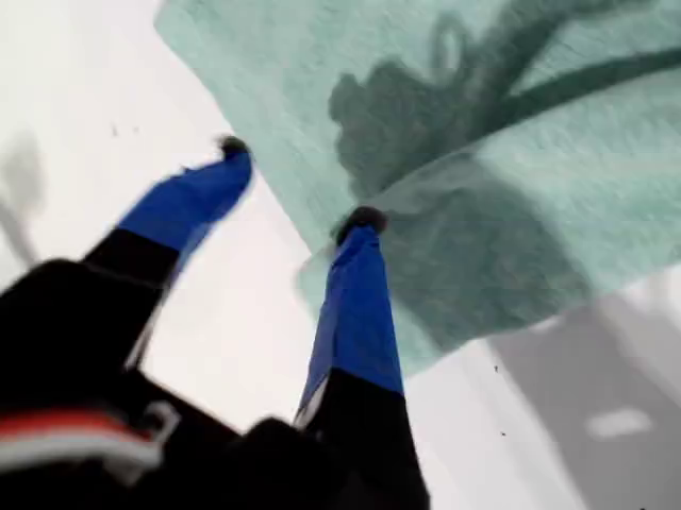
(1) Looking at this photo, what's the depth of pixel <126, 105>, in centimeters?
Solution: 27.8 centimeters
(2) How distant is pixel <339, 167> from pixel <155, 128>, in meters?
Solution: 0.115 meters
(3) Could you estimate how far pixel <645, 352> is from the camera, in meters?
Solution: 0.164 meters
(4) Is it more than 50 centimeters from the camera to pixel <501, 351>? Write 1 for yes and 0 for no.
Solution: 0
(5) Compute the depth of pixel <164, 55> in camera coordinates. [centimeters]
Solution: 24.8 centimeters
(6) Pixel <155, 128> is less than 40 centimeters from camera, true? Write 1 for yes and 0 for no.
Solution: 1
